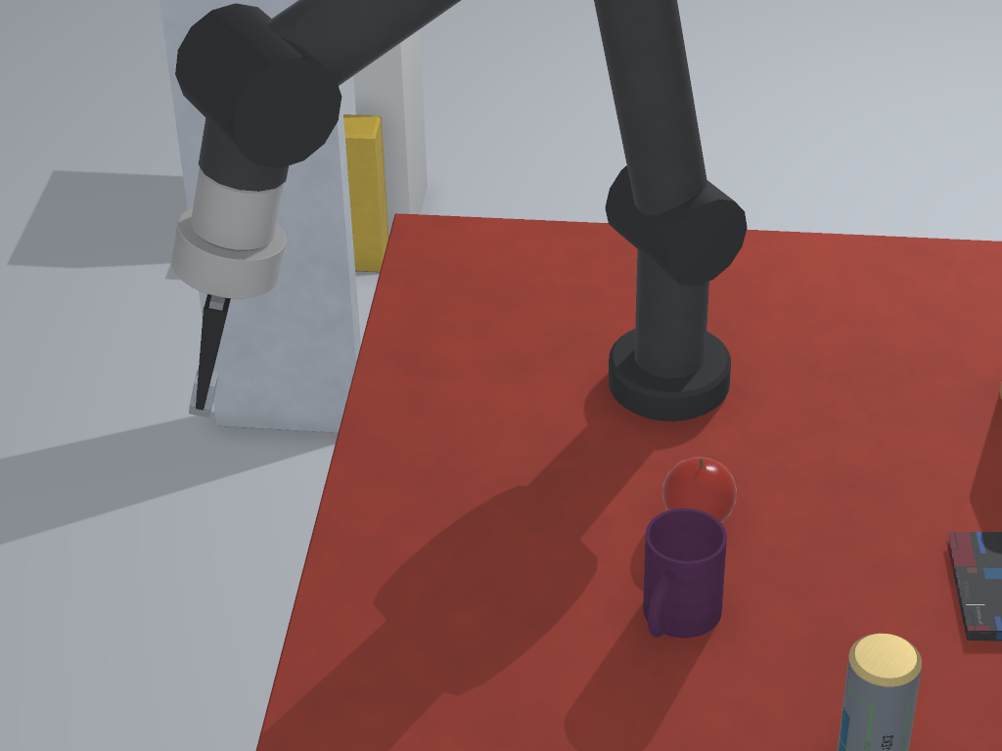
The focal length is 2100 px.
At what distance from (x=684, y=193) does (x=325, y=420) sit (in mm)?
1173

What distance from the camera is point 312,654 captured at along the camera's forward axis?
173.3cm

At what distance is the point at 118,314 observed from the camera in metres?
3.139

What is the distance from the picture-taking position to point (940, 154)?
3439 millimetres

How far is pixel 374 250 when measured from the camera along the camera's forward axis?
3181 millimetres

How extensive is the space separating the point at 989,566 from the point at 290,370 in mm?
1286

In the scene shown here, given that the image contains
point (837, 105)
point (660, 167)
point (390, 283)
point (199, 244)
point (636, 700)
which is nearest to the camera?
point (199, 244)

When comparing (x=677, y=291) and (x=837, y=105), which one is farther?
(x=837, y=105)

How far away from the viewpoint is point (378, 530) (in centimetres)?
184.9

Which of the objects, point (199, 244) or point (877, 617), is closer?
point (199, 244)

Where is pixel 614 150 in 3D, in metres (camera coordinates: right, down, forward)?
(0.187, -0.373, 3.466)

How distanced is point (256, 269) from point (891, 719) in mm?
579

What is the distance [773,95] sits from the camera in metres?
3.592

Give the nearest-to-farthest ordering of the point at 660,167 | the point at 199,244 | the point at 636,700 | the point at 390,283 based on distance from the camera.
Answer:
the point at 199,244, the point at 636,700, the point at 660,167, the point at 390,283

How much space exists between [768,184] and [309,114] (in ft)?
6.405

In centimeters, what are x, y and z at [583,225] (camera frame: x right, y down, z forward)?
(8.7, -15.8, 221.0)

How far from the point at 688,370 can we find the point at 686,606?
0.304 m

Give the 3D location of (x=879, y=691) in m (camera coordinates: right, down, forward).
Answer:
(0.275, 0.230, 1.525)

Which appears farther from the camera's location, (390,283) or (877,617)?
(390,283)

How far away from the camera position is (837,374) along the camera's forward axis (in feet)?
6.589

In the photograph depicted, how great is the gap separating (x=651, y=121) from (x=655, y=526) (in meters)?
0.339

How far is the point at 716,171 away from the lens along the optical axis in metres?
3.411

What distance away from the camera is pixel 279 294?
2.769 m
